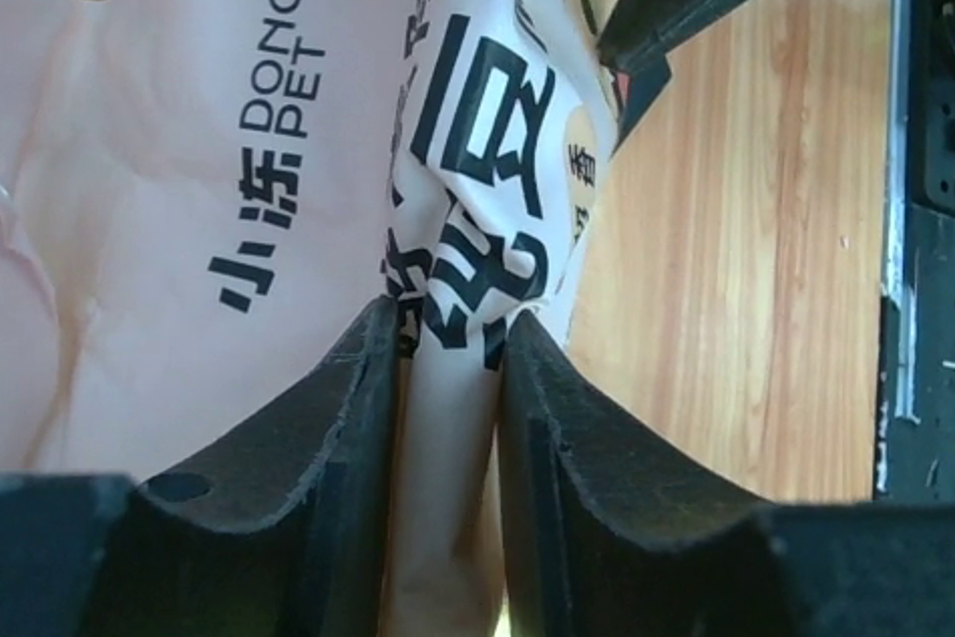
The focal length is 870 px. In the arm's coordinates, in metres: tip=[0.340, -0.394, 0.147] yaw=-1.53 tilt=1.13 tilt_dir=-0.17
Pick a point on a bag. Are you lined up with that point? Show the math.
Bag: pixel (286, 135)
Where the gripper would land if lowered straight down: (445, 320)
Error right in the image ~ -0.024 m
Error up in the image ~ 0.035 m
Image right, in the arm's axes = (cos(yaw), sin(yaw)) = (cos(-1.53), sin(-1.53)) = (0.041, -0.999)
Image up, in the arm's axes = (-sin(yaw), cos(yaw)) = (0.999, 0.041)
Move = error right * image right + error up * image up = -0.024 * (0.041, -0.999) + 0.035 * (0.999, 0.041) = (0.034, 0.025) m
Goal = tip + move = (0.340, -0.394) + (0.034, 0.025) = (0.374, -0.369) m
Length of the move = sqrt(0.034**2 + 0.025**2) = 0.042 m
Lined up (within 0.02 m)? 0.042 >= 0.02, so no
